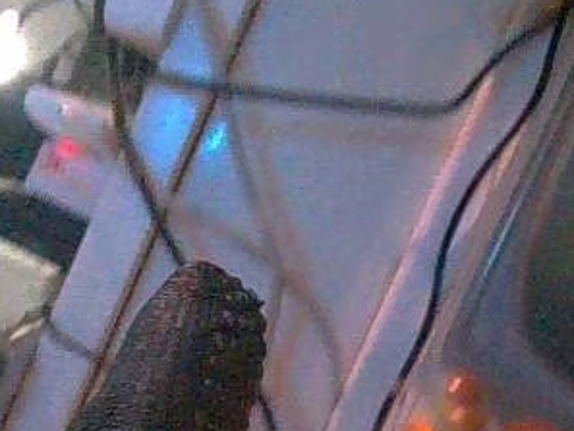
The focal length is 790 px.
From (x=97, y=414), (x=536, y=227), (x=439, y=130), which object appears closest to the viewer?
(x=97, y=414)

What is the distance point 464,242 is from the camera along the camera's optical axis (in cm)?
51.1

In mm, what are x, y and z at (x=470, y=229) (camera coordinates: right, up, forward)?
(121, -9, 510)

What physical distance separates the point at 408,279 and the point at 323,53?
0.511 ft

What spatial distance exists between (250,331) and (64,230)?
499 mm

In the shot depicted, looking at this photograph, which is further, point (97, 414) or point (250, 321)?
point (250, 321)

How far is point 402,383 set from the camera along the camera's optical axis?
19.96 inches

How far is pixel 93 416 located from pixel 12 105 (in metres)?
0.520

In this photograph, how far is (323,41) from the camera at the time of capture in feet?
1.655

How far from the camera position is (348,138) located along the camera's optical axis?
1.673 feet

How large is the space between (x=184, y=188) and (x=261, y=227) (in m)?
0.053

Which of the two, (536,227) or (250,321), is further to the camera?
(536,227)

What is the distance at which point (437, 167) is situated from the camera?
51.8 cm

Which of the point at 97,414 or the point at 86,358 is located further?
the point at 86,358

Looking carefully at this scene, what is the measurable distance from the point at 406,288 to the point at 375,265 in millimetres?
26

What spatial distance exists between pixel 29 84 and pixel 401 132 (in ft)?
0.806

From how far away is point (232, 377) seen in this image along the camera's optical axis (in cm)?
9.2

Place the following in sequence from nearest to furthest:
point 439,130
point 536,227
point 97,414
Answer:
point 97,414, point 536,227, point 439,130

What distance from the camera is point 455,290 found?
49.9 cm

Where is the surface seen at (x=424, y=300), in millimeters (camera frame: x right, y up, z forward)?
(91, -58, 516)

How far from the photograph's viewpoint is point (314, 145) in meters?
0.509

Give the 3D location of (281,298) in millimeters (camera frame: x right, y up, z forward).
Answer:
(-4, -56, 514)

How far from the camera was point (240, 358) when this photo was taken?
95mm
